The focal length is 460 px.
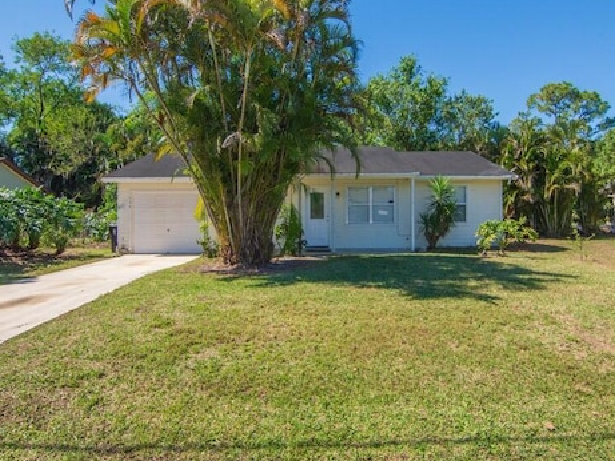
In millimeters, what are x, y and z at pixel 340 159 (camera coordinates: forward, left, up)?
(16295, -1189, 2554)

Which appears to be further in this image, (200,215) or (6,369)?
(200,215)

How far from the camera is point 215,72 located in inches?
376

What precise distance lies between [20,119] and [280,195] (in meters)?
28.3

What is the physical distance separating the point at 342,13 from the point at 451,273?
221 inches

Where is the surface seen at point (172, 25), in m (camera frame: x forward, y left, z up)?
(8.95, 2.65, 4.04)

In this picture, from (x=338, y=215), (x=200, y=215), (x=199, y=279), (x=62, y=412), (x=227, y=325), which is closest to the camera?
(x=62, y=412)

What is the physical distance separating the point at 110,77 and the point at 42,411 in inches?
298

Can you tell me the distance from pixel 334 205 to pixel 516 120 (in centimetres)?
1473

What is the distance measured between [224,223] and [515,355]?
7110 mm

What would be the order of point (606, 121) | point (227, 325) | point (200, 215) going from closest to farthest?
point (227, 325)
point (200, 215)
point (606, 121)

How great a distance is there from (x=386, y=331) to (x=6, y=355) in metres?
3.89

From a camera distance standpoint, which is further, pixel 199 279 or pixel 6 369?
pixel 199 279

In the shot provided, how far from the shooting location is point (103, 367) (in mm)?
4380

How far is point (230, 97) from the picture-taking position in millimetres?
9526

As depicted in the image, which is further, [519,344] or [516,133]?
[516,133]

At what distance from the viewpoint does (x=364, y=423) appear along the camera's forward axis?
3570 millimetres

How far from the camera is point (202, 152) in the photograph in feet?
31.8

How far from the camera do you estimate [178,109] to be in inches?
372

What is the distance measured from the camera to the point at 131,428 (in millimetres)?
3499

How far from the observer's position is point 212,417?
11.9ft

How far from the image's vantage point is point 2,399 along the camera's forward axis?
12.6 ft

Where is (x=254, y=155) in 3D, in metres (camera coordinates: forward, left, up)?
(9.49, 1.10, 1.57)
